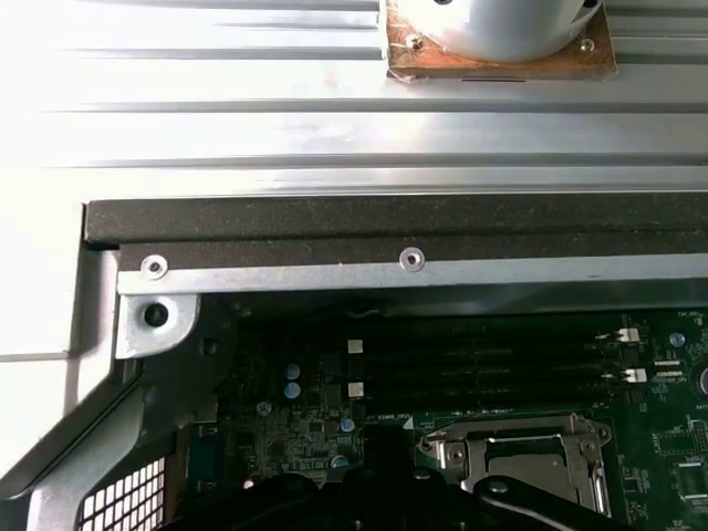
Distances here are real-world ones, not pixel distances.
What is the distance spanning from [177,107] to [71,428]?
0.239 metres

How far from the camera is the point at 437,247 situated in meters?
0.087

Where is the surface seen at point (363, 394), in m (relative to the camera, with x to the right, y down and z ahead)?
(0.005, 0.058, 0.207)

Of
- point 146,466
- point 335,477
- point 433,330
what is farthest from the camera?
point 433,330

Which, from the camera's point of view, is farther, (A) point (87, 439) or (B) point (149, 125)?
(B) point (149, 125)

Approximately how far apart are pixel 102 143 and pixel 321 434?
0.712 ft

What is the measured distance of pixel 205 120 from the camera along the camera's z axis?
0.274 metres

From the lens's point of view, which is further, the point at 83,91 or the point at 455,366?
the point at 83,91

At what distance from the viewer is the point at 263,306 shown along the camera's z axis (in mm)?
179

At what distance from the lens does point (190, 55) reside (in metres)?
0.283

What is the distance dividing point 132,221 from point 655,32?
37.9cm

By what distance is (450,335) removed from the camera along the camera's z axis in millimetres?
234

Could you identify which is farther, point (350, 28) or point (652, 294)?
point (350, 28)

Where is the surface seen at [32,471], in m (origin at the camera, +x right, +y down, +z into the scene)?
(-0.062, 0.039, 0.084)

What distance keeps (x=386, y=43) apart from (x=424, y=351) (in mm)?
200

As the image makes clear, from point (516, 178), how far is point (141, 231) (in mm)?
247

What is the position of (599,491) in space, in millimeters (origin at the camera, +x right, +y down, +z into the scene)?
(122, 109, 215)

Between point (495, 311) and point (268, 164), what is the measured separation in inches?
6.25

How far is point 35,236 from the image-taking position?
8.3cm

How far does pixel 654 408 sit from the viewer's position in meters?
0.233

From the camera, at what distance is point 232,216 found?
8.5 cm

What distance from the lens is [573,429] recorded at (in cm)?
22.5

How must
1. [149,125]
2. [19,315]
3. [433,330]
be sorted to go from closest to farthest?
[19,315] < [433,330] < [149,125]
